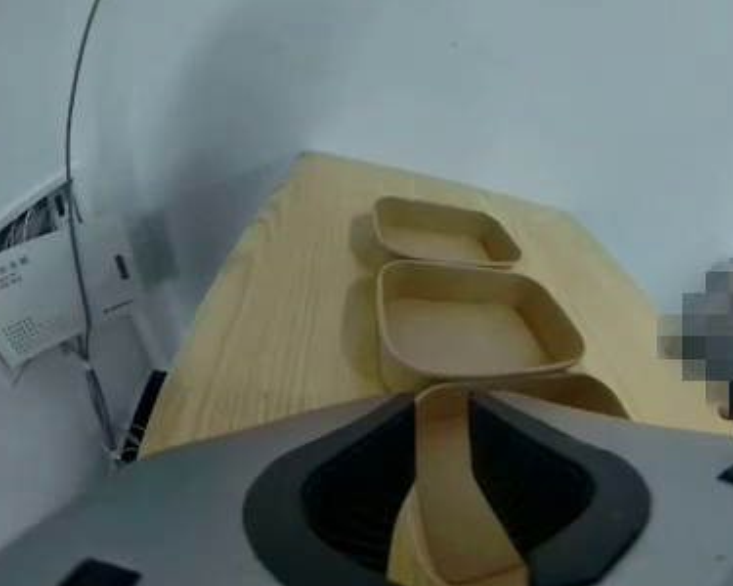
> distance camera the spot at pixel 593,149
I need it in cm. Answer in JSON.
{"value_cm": 44.2}
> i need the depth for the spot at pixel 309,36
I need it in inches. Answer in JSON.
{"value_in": 14.6}
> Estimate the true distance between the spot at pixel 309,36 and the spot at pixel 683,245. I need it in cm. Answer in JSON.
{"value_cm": 115.9}
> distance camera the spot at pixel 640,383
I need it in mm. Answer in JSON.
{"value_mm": 233}
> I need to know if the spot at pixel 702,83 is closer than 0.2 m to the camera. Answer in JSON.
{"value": false}
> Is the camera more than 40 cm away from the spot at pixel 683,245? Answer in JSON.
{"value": true}
